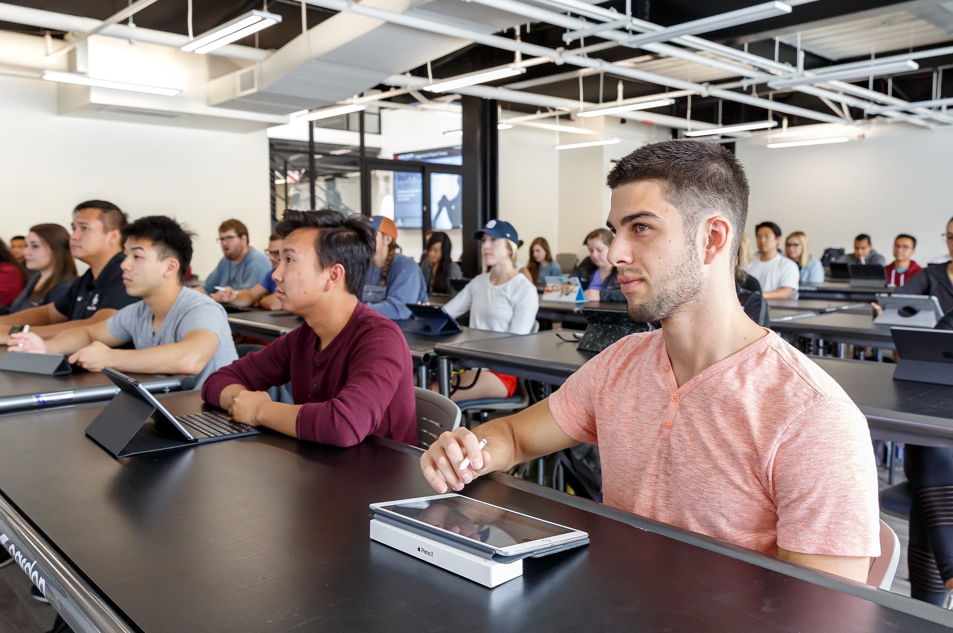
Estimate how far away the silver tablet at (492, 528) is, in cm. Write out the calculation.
Edge pixels: (369, 505), (588, 542)
Actual size ≈ 30.9 cm
Size in pixels = √((588 - 369)² + (542 - 505)²) = 222 px
Focal length ≈ 730 px
Depth = focal length · actual size / size in pixels = 730 · 30.9 / 222 = 101.6 cm
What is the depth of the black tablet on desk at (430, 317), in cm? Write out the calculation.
Edge pixels: (398, 322), (462, 329)
Actual size ≈ 32.6 cm
Size in pixels = √((462 - 398)² + (329 - 322)²) = 64 px
Depth = focal length · actual size / size in pixels = 730 · 32.6 / 64 = 371.8 cm
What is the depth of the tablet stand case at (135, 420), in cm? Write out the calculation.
Edge pixels: (120, 391), (183, 446)
Actual size ≈ 18.2 cm
Size in pixels = √((183 - 120)² + (446 - 391)²) = 84 px
Depth = focal length · actual size / size in pixels = 730 · 18.2 / 84 = 158.2 cm
